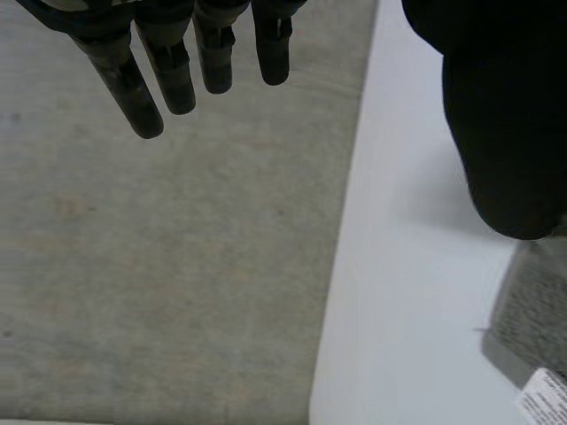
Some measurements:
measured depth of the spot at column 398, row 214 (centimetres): 36.5
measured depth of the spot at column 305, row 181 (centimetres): 54.8
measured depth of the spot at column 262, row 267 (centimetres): 55.1
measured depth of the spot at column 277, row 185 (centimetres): 54.2
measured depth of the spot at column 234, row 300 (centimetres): 54.9
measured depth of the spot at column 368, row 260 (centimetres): 42.6
